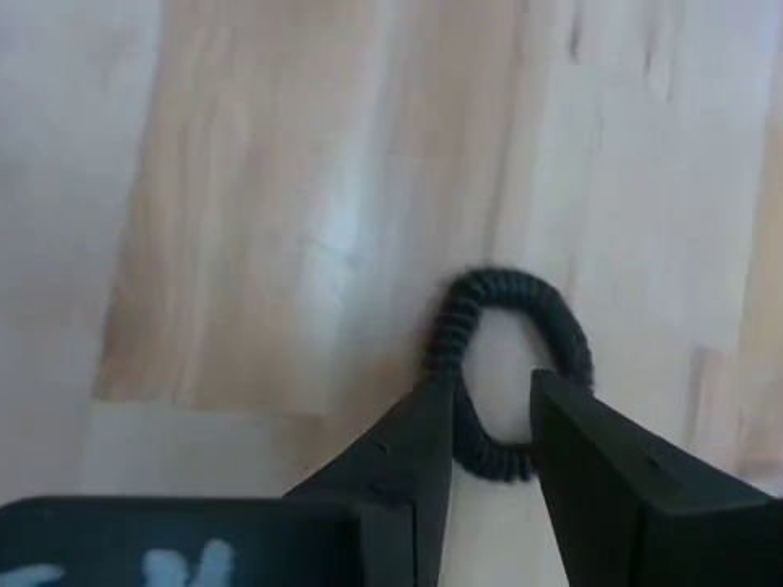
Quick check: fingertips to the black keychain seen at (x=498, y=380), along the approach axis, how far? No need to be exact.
About 2 centimeters, forward only.
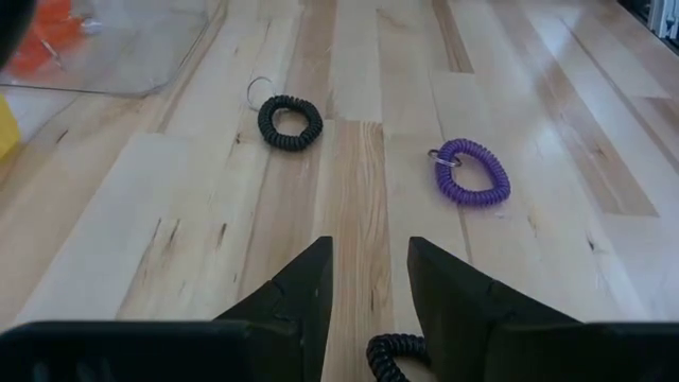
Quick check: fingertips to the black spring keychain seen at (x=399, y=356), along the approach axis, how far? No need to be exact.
About 2 centimeters, forward only.
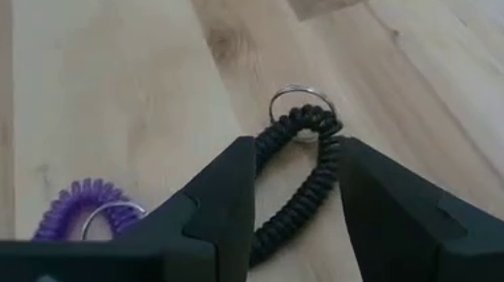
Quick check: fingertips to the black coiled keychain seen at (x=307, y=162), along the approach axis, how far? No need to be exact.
About 4 centimeters, forward only.
